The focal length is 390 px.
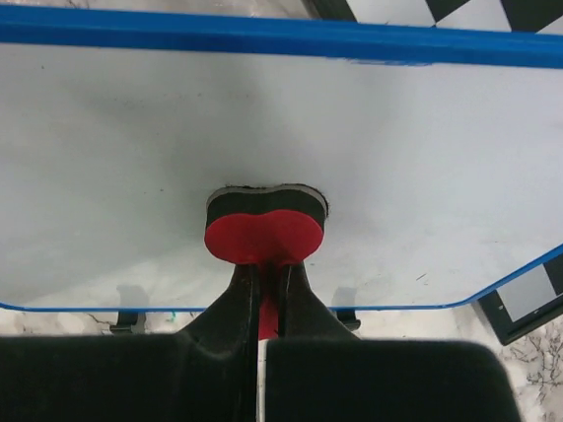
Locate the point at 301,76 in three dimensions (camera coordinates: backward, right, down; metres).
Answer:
(-0.081, 0.004, -0.028)

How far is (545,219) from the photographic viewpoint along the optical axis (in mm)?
142

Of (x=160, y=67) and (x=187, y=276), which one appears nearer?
(x=160, y=67)

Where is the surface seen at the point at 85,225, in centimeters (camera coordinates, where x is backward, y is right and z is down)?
(-14.4, -7.2, 0.5)

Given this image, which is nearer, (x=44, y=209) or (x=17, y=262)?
(x=44, y=209)

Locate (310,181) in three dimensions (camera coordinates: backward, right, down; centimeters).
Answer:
(-11.7, 0.9, -0.9)

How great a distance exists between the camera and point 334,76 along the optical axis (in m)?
0.08

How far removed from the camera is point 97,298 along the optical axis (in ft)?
0.74

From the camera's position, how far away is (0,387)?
3.3cm

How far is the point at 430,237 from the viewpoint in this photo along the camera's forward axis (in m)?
0.15

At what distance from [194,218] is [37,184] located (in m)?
0.05

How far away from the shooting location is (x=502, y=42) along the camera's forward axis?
75mm

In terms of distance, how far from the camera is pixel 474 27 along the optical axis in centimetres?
20.8

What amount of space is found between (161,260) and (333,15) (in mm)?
153

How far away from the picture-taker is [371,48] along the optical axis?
7.6cm

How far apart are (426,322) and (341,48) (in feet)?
0.89

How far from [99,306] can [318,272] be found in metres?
0.14

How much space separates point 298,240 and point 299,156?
0.091 feet

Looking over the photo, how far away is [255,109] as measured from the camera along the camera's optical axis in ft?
0.30

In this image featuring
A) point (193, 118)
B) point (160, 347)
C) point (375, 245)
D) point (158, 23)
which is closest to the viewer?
point (160, 347)

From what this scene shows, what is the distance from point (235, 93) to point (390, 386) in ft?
0.23

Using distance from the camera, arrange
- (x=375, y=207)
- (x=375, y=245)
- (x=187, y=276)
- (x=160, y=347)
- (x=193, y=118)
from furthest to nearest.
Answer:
1. (x=187, y=276)
2. (x=375, y=245)
3. (x=375, y=207)
4. (x=193, y=118)
5. (x=160, y=347)
